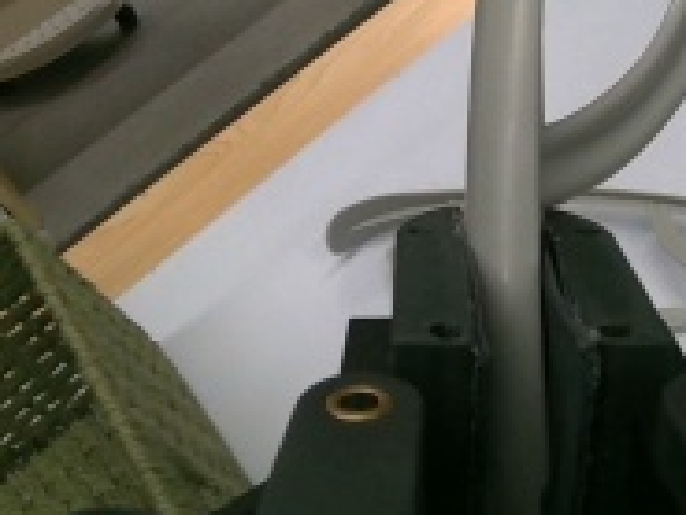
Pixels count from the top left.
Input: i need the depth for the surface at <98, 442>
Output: 42.4 cm
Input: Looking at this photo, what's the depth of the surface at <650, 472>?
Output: 7.6 cm
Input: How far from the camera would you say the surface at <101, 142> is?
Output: 169.0 cm
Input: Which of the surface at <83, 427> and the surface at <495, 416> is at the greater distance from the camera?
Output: the surface at <83, 427>
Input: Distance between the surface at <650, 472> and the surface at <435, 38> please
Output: 51.6 cm
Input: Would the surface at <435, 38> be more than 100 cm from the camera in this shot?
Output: no
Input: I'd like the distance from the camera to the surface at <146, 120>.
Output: 168.0 cm
